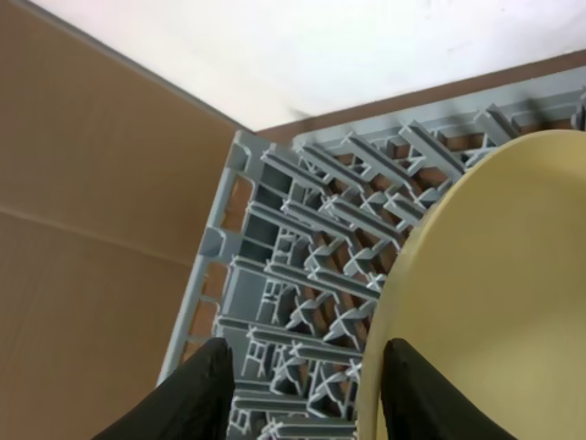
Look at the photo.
Q: I need the actual distance from point (x=4, y=48) to the yellow plate at pixel (x=519, y=281), not the on-screen one. Answer in cm.
A: 50.3 centimeters
Q: Looking at this photo, what's the depth of the yellow plate at pixel (x=519, y=281) in cm?
A: 13.4 centimeters
Q: Can you tell how far point (x=136, y=87) is from the camera in cm?
A: 49.3 centimeters
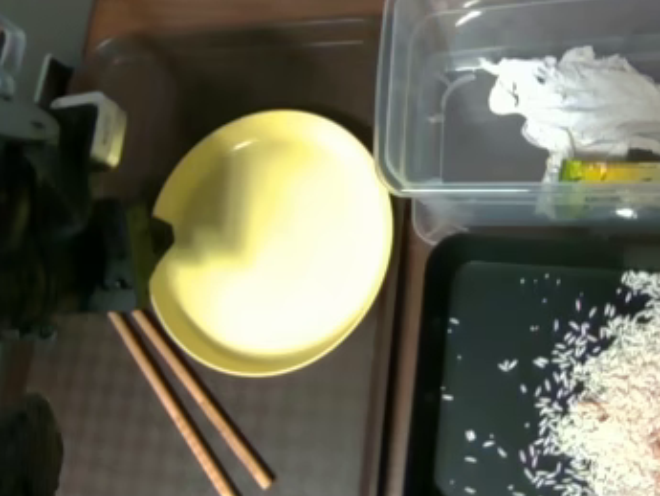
Q: I need the actual distance from the black tray at pixel (x=479, y=322) to the tub at pixel (x=410, y=92), not the on-screen one. Answer in cm.
A: 14.9 centimeters
Q: Looking at this photo, what's the depth of the black tray at pixel (x=479, y=322) in cm?
A: 38.8 centimeters
Q: Can you tell how far the rice at pixel (x=636, y=383) is from the camera in cm?
A: 35.0 centimeters
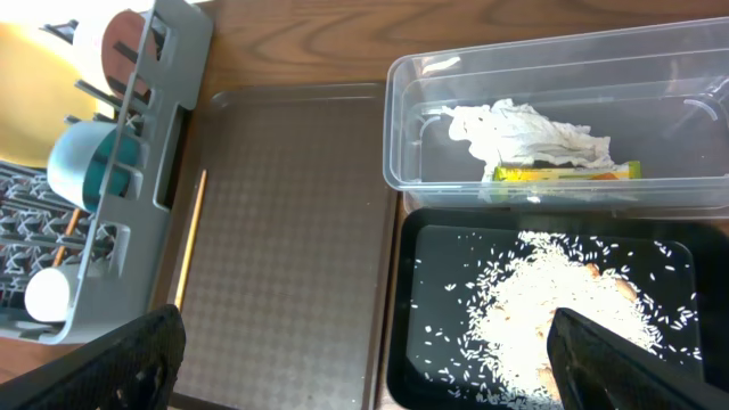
Q: I need the actual distance from the napkin at pixel (x=524, y=130) to the white bowl at pixel (x=103, y=41), not the on-screen one. Answer in cm.
A: 49.7 centimeters
Q: Looking at this photo, what's the depth of the napkin at pixel (x=524, y=130) in cm?
A: 37.4 centimeters
Q: Can you tell how far the white bowl at pixel (x=103, y=41) is from the camera in cm?
A: 44.1 centimeters
